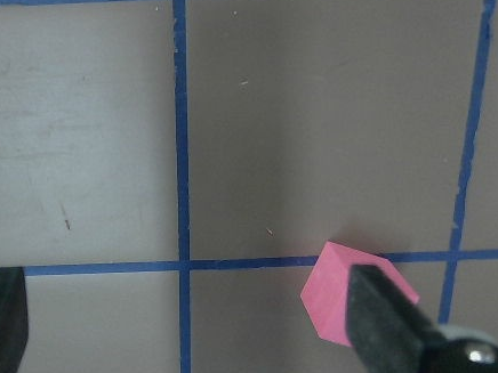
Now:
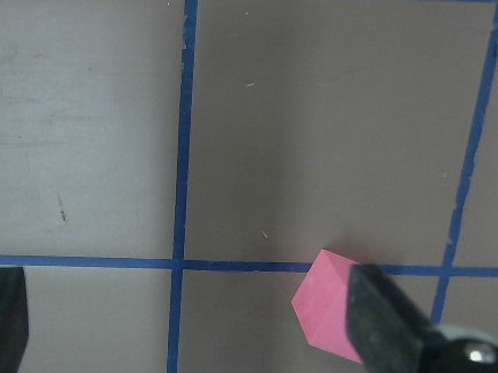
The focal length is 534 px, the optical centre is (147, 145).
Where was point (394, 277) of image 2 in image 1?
[401, 265]
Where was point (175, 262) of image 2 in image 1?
[182, 264]
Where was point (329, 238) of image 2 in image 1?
[334, 230]
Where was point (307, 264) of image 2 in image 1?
[314, 256]
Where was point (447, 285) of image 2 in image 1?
[455, 269]
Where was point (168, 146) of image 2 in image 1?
[166, 149]
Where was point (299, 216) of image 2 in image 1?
[302, 210]
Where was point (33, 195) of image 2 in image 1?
[36, 207]
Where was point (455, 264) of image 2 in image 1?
[461, 247]
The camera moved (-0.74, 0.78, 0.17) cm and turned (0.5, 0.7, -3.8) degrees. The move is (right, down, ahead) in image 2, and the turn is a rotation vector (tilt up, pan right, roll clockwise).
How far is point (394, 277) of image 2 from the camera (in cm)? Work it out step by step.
Same point in image 1: (401, 265)
Lens distortion: small
With the camera's turn undone = (401, 265) rotated by (-0.5, -0.7, 3.8) degrees = (385, 286)
Disparity in x = 385 - 394 = -9 px, too small to triangulate
Depth ≈ 47.6 cm
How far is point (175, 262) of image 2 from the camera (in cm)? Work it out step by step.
Same point in image 1: (182, 264)
Lens distortion: small
With the camera's turn undone = (182, 264) rotated by (-0.5, -0.7, 3.8) degrees = (167, 271)
Disparity in y = 271 - 262 = 9 px, too small to triangulate
Depth ≈ 47.6 cm
